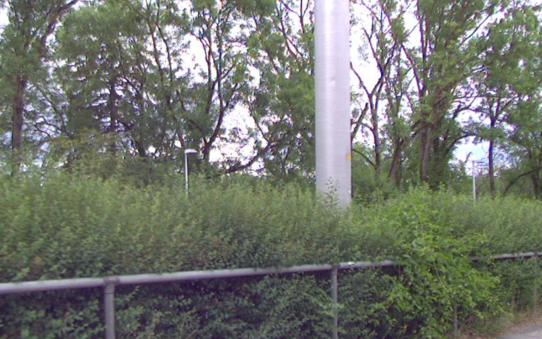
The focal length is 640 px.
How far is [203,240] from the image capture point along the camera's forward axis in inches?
195

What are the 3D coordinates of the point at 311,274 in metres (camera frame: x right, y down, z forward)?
(0.34, 0.91, 5.76)

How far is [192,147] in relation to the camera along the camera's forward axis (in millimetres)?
28769

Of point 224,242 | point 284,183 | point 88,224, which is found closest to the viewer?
point 88,224

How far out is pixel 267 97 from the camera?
27.7 metres

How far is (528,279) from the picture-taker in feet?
31.4

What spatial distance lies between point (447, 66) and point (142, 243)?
3885 centimetres

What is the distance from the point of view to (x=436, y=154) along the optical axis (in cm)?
4548

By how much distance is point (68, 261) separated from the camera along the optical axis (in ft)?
12.8

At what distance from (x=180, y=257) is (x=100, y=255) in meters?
0.78

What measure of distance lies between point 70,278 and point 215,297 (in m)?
1.51

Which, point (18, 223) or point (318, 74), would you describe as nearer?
point (18, 223)

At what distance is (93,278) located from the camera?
3.87 m

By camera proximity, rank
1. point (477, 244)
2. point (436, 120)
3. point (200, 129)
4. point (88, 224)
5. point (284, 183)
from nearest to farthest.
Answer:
1. point (88, 224)
2. point (284, 183)
3. point (477, 244)
4. point (200, 129)
5. point (436, 120)

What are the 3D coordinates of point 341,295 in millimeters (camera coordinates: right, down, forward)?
(634, 1135, 6105)

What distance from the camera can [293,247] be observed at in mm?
5527

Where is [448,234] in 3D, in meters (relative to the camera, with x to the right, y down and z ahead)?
(1.94, 0.73, 7.61)

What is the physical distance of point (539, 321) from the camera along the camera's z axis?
30.0ft

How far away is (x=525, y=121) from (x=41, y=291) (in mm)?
41611

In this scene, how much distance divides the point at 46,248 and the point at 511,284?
712 centimetres

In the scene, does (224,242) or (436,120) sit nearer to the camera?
(224,242)

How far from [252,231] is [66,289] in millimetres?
1751

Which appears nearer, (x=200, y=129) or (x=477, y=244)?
(x=477, y=244)
